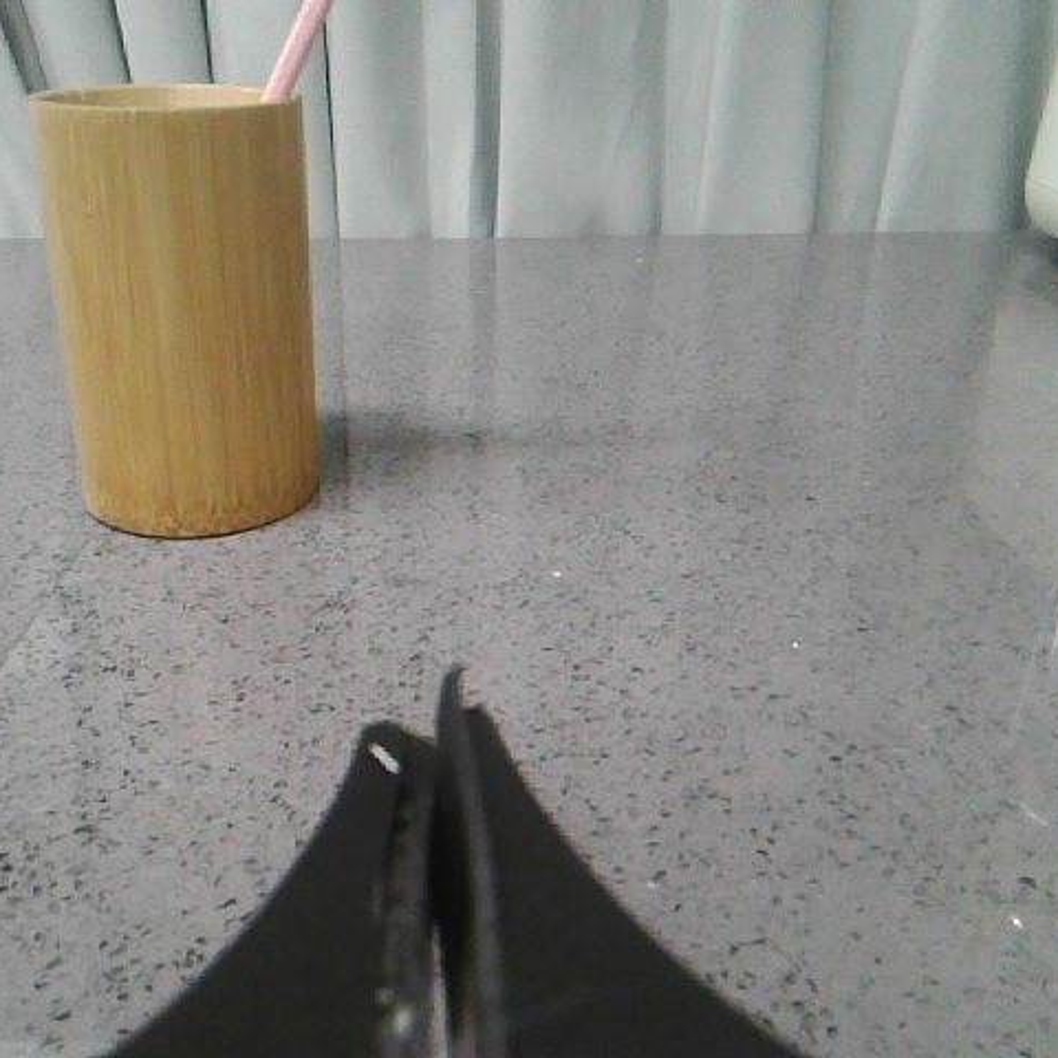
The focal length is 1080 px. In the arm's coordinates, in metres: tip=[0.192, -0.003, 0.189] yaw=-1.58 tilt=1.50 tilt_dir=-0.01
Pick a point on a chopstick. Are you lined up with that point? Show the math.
Chopstick: pixel (296, 47)
Spot straight below the gripper: below the picture
Gap right in the picture ≈ -0.032 m
Gap up in the picture ≈ 0.245 m
Picture right, in the arm's axes = (cos(yaw), sin(yaw)) = (cos(-1.58), sin(-1.58)) = (-0.009, -1.000)
Picture up, in the arm's axes = (-sin(yaw), cos(yaw)) = (1.000, -0.009)
Move = gap right * picture right + gap up * picture up = -0.032 * (-0.009, -1.000) + 0.245 * (1.000, -0.009) = (0.245, 0.030) m
New position = tip + move = (0.192, -0.003) + (0.245, 0.030) = (0.437, 0.027) m
Distance to move = sqrt(0.245^2 + 0.030^2) = 0.247 m
Lined up (within 0.02 m)? 0.247 >= 0.02, so no
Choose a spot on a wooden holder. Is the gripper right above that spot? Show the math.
Wooden holder: pixel (177, 305)
Spot straight below the gripper: below the picture
Gap right in the picture ≈ -0.071 m
Gap up in the picture ≈ 0.216 m
Picture right, in the arm's axes = (cos(yaw), sin(yaw)) = (cos(-1.58), sin(-1.58)) = (-0.009, -1.000)
Picture up, in the arm's axes = (-sin(yaw), cos(yaw)) = (1.000, -0.009)
Move = gap right * picture right + gap up * picture up = -0.071 * (-0.009, -1.000) + 0.216 * (1.000, -0.009) = (0.217, 0.069) m
New position = tip + move = (0.192, -0.003) + (0.217, 0.069) = (0.409, 0.066) m
Distance to move = sqrt(0.217^2 + 0.069^2) = 0.228 m
Lined up (within 0.02 m)? 0.228 >= 0.02, so no
